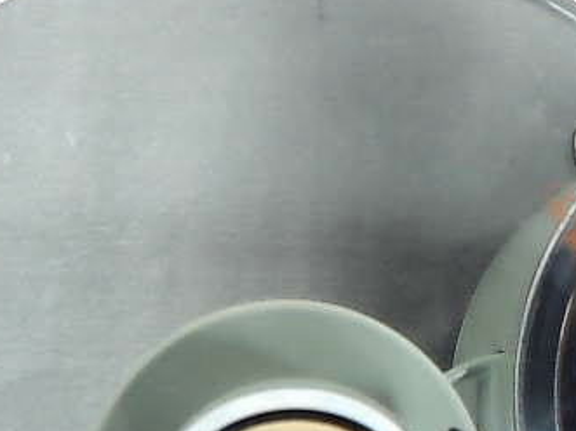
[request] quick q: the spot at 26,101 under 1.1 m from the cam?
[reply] Yep.
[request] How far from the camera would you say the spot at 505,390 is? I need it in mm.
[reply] 270 mm.
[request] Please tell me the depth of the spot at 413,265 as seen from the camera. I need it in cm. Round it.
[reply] 41 cm.
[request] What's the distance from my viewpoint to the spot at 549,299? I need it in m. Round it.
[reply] 0.26 m.
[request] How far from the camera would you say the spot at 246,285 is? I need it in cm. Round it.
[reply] 41 cm.
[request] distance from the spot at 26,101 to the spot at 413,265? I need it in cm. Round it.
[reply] 23 cm.
